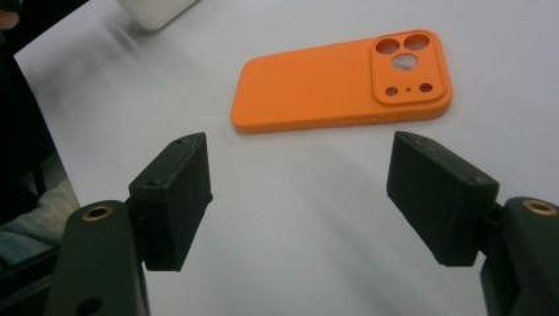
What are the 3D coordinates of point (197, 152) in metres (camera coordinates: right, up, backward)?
(-0.026, 0.002, -0.093)

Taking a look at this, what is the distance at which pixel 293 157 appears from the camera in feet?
0.650

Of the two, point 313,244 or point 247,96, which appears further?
point 247,96

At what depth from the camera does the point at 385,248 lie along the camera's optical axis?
0.493 feet

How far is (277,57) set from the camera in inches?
9.51

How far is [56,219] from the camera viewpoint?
261 mm

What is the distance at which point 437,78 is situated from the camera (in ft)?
0.593

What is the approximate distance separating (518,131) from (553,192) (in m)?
0.038

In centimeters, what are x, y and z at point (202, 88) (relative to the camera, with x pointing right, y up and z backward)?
(-7.2, 6.5, -26.8)

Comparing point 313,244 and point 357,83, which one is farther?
point 357,83

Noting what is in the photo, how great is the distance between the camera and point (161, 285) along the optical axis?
17.9 centimetres

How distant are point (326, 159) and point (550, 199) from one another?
0.376 feet

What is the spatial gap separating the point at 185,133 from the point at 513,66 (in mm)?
241

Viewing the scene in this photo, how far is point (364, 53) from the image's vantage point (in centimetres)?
21.3

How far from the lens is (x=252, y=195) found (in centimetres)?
19.3

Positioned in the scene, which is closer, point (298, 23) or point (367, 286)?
point (367, 286)

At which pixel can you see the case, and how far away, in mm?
[330, 82], 209 mm

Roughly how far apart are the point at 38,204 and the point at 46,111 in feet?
0.376
